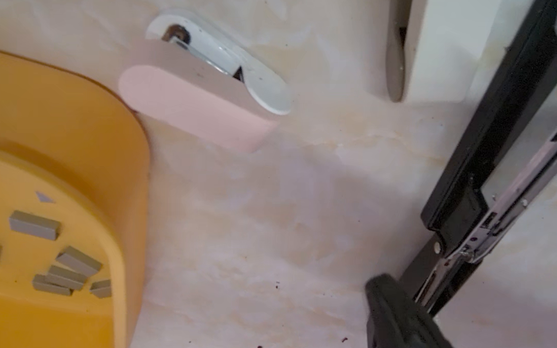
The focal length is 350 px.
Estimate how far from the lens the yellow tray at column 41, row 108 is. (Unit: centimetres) Approximately 13.7 centimeters
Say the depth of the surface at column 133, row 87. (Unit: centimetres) Approximately 12.1 centimeters
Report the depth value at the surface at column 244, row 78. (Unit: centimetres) Approximately 14.1 centimeters
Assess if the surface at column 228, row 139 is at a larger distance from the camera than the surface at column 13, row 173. Yep
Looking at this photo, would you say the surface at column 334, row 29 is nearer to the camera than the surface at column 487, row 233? Yep
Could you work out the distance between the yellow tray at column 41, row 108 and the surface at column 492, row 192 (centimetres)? Approximately 19.7 centimeters
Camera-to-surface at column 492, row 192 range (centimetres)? Approximately 16.1 centimeters
